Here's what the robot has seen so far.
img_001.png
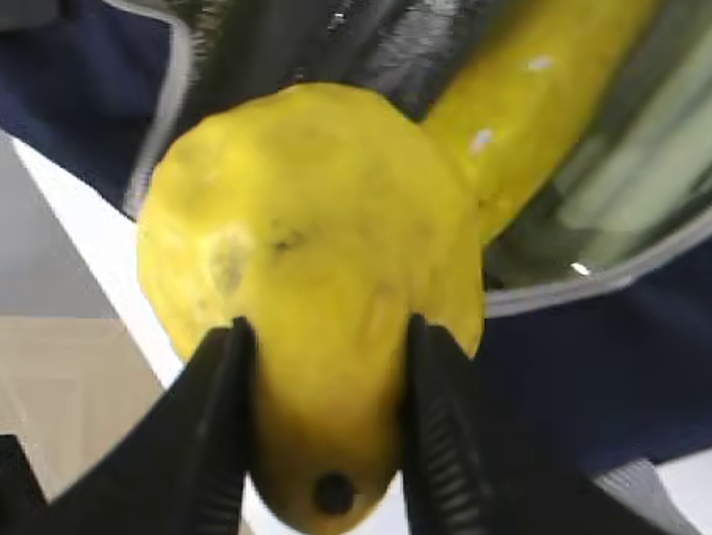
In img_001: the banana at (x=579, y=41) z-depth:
8.8 inches
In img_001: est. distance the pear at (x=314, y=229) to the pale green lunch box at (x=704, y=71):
6.4 inches
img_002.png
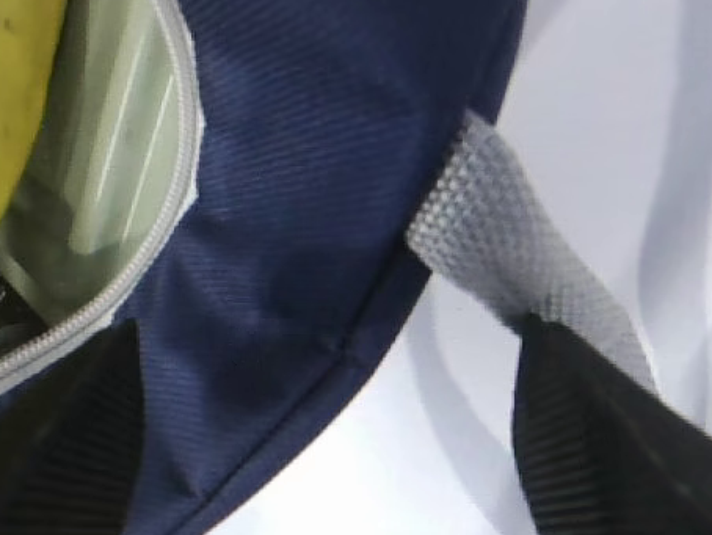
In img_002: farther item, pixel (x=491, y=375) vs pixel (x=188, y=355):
Pixel (x=491, y=375)
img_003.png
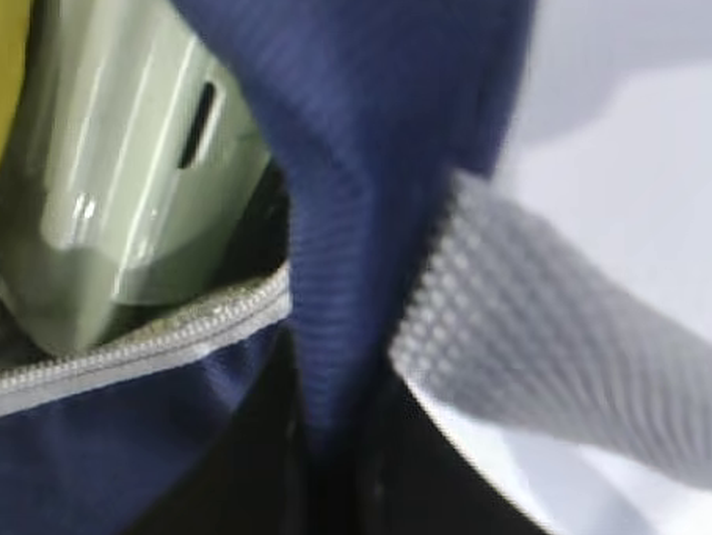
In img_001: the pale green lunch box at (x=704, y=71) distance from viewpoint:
8.9 inches
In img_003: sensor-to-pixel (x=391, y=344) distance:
4.2 inches
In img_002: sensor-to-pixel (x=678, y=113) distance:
7.1 inches
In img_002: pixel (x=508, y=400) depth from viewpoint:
8.4 inches
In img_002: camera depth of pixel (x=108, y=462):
4.2 inches
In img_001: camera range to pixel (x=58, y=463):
68.3 inches
